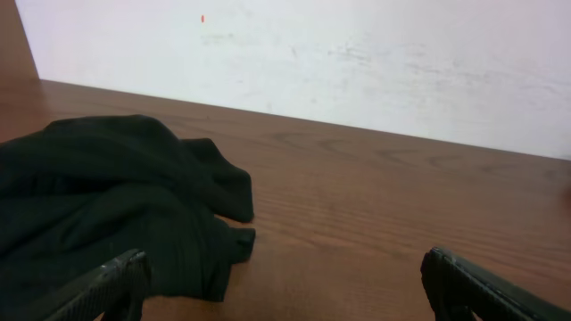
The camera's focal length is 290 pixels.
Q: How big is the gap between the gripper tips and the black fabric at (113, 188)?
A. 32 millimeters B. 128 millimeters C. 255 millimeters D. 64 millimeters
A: C
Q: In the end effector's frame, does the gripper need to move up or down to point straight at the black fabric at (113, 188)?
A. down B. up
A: A
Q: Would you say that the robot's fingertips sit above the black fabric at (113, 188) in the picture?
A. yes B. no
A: B
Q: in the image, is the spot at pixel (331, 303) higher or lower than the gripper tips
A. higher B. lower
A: B
